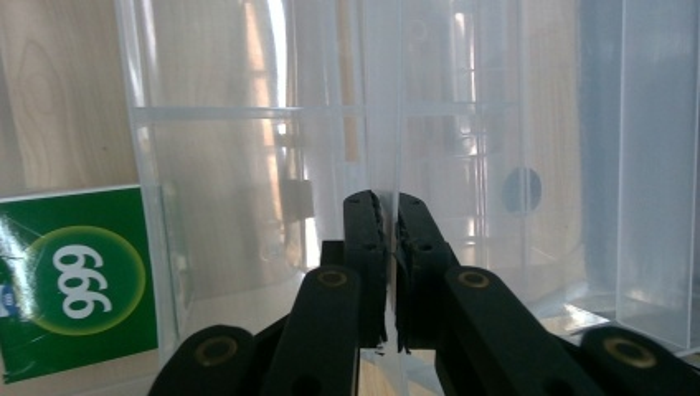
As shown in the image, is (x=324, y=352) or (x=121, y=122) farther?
(x=121, y=122)

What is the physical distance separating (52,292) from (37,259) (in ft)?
0.056

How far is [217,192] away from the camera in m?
0.258

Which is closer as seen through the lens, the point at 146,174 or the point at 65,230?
the point at 65,230

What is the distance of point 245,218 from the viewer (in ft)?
0.857

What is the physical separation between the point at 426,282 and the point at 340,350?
0.031 m

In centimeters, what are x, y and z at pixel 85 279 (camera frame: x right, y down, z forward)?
(-12.8, 4.0, 17.2)

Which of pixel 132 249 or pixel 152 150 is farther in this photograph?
pixel 152 150

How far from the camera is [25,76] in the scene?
0.220m

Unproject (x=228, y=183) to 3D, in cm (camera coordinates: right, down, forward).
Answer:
(-8.7, -1.0, 25.9)

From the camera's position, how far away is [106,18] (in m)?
0.232

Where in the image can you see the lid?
(397, 124)

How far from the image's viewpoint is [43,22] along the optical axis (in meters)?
0.222

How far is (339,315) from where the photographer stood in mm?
64

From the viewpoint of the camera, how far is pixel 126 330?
180 mm

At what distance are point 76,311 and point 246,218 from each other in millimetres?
113

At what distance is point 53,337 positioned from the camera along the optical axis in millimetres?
170

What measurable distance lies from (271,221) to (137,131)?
11.0cm
